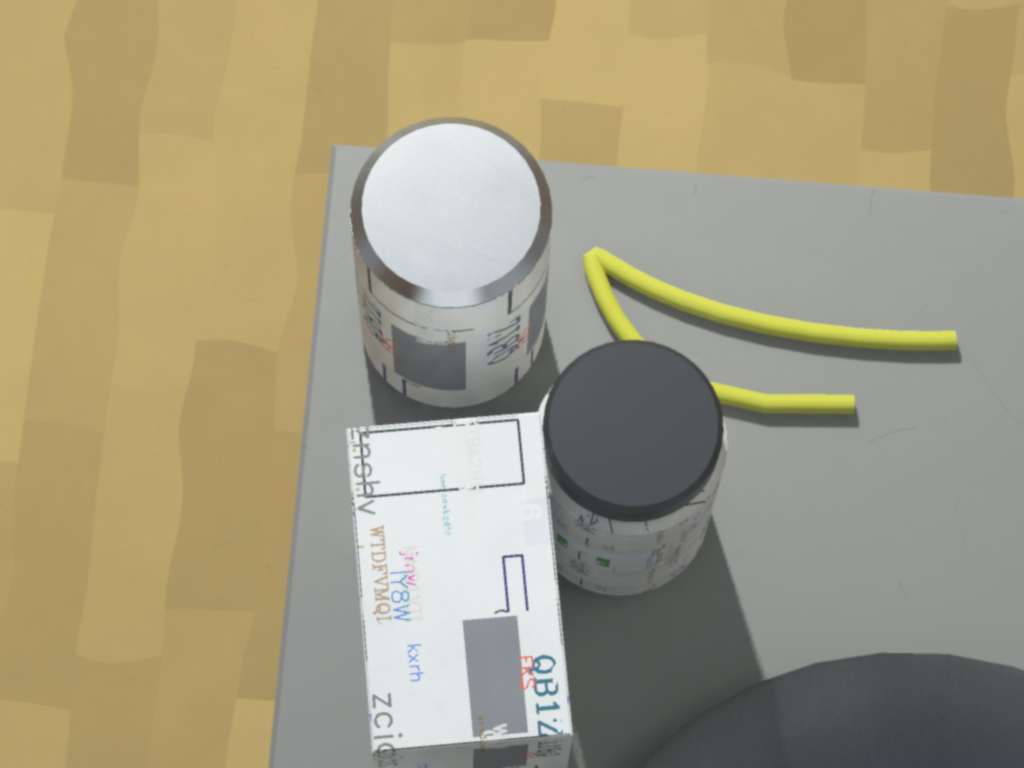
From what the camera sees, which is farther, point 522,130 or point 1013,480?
point 522,130

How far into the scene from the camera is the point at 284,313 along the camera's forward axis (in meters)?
2.01

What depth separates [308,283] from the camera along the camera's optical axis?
2.01 metres

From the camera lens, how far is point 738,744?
43.69 inches

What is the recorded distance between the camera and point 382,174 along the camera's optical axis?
1055mm

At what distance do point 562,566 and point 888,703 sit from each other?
4.79 inches

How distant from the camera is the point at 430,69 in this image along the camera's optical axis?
2056mm

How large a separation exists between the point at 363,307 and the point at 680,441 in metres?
0.13

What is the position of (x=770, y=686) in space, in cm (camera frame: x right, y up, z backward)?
(8.9, -10.4, -111.3)

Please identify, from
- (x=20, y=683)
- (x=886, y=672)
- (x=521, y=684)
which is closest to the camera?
(x=521, y=684)

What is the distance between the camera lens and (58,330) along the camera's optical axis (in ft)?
6.57

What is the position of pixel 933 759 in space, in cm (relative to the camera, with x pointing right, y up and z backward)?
(14.5, -12.9, -111.4)

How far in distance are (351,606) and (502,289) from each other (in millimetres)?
151

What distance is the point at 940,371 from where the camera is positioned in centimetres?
116.6

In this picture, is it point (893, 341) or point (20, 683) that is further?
point (20, 683)

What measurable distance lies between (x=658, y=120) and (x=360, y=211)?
3.322 feet

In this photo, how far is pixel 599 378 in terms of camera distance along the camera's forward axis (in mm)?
1047
